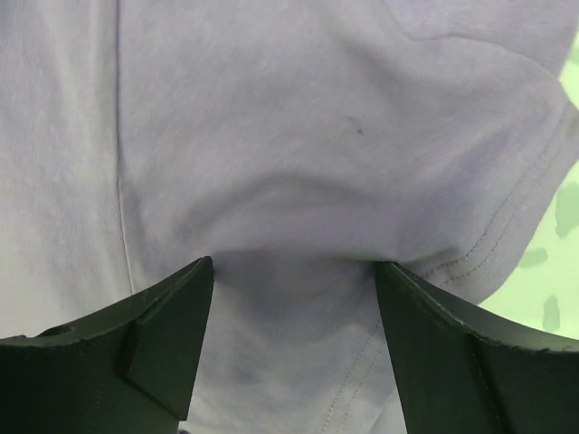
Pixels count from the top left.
estimated 3D distance, pixel <186, 195> to pixel <552, 406> = 128 millimetres.
nearer the camera, pixel <118, 374> or pixel <551, 21> = Pixel <118, 374>.
depth of pixel <236, 288> = 152 millimetres.
